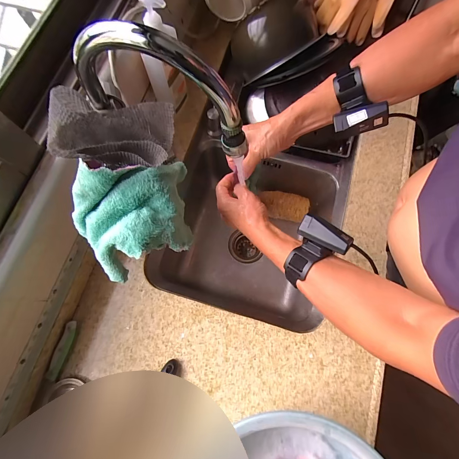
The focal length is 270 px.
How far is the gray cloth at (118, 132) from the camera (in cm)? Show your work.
Edges: (47, 120), (172, 142)
Actual size ≈ 15.2 cm
Apparent size = √((172 − 47)² + (142 − 120)²) = 127 px
Distance = focal length × actual size ÷ apparent size = 270 × 15.2 ÷ 127 = 32.3 cm
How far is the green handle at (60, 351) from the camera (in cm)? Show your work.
Edges: (74, 320), (50, 381)
Actual size ≈ 12.0 cm
Apparent size = √((74 − 50)² + (381 − 320)²) = 66 px
Distance = focal length × actual size ÷ apparent size = 270 × 12.0 ÷ 66 = 49.1 cm
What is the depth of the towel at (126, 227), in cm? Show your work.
Edges: (125, 167), (125, 281)
Actual size ≈ 14.7 cm
Apparent size = 281 − 167 = 114 px
Distance = focal length × actual size ÷ apparent size = 270 × 14.7 ÷ 114 = 34.8 cm
